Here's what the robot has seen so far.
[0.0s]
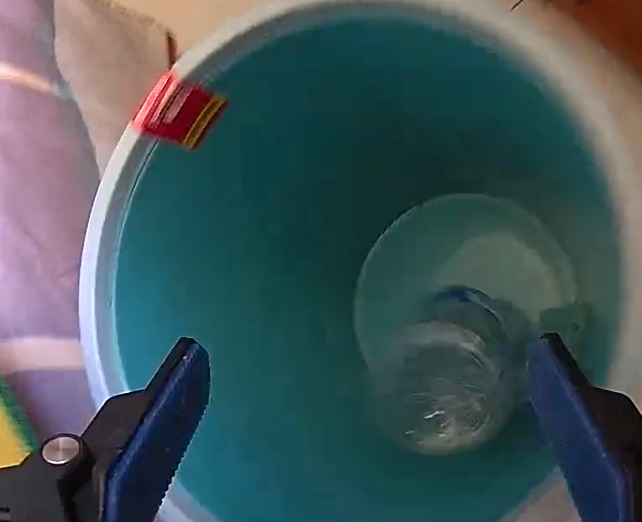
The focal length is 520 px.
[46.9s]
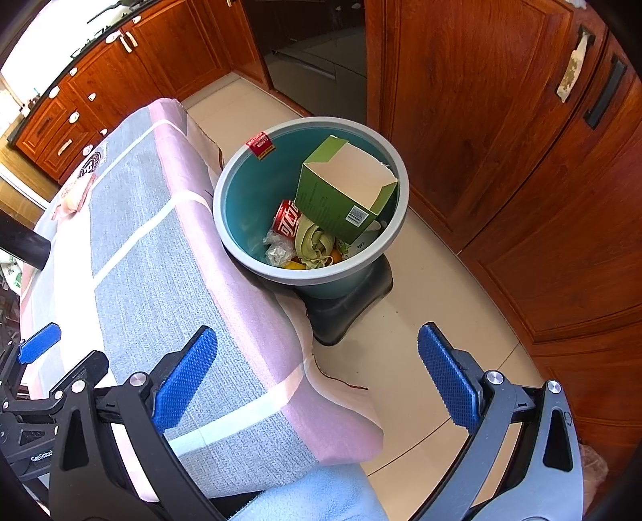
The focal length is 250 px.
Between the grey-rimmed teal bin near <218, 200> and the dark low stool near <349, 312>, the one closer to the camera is the grey-rimmed teal bin.
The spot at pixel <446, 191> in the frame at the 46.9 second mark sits 46 cm from the camera.
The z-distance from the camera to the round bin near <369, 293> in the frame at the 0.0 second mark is 42 cm.
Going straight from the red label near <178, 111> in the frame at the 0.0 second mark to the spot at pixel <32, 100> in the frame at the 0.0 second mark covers 15 cm.
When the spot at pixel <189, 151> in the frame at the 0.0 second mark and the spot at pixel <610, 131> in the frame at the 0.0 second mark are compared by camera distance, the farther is the spot at pixel <189, 151> in the frame at the 0.0 second mark.
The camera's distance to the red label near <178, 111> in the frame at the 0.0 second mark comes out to 23 cm.
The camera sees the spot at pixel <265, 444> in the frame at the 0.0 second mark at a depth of 27 cm.
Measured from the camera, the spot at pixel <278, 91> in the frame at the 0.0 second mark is 24 cm away.
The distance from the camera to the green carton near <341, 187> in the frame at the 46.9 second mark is 24 cm.
